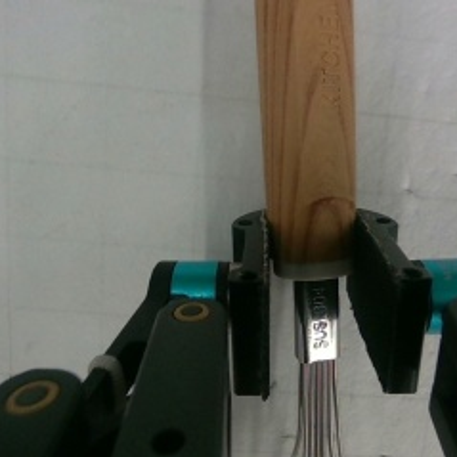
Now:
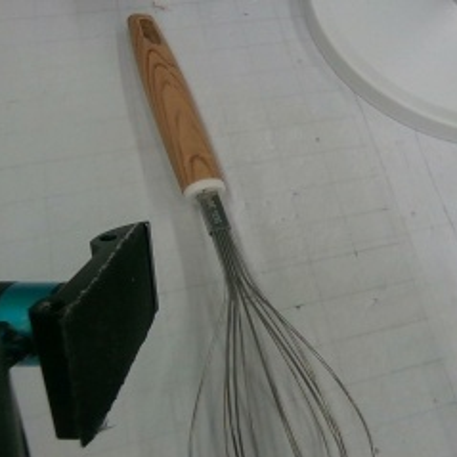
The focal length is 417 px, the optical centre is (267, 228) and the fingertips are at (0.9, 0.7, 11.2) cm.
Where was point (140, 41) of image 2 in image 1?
out of view
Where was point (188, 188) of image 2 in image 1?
[289, 268]
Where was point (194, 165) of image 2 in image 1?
[314, 220]
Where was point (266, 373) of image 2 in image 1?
out of view
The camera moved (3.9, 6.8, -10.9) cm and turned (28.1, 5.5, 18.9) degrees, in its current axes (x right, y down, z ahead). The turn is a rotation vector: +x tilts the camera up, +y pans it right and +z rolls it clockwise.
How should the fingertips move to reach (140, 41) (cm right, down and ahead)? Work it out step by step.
In image 1: out of view, so can't triangulate
Depth: about 22.2 cm
Right of the camera = (x - centre x) * depth / focal length = (140 - 267) * 22.2 / 417 = -6.8 cm
Down from the camera = (y - centre y) * depth / focal length = (41 - 228) * 22.2 / 417 = -10.0 cm
Offset = (right, down, depth) - fingertips = (-6.8, -10.0, 22.2) - (0.9, 0.7, 11.2) = (-7.7, -10.7, 11.0) cm
Is that point where the fingertips would close? no
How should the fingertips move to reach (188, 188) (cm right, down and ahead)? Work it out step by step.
In image 1: (289, 268)
Lens distortion: small
Without the rotation = (289, 268) rotated by (-28.1, -5.5, -18.9) degrees = (301, 495)
Shift in y = 495 - 188 = 307 px
Pixels from centre = 495 - 228 = 267 px
Depth = (focal length * move down - pixels from centre * move ahead) / shift = (417 * 6.8 - 267 * (-10.9)) / 307 = (2835.6 - (-2910.3)) / 307 = 5745.9 / 307 = 18.7 cm
Right of the camera = (x - centre x) * depth / focal length = (188 - 267) * 18.7 / 417 = -3.5 cm
Down from the camera = (y - centre y) * depth / focal length = (188 - 228) * 18.7 / 417 = -1.8 cm
Offset = (right, down, depth) - fingertips = (-3.5, -1.8, 18.7) - (0.9, 0.7, 11.2) = (-4.4, -2.5, 7.5) cm
Is that point where the fingertips would close? no
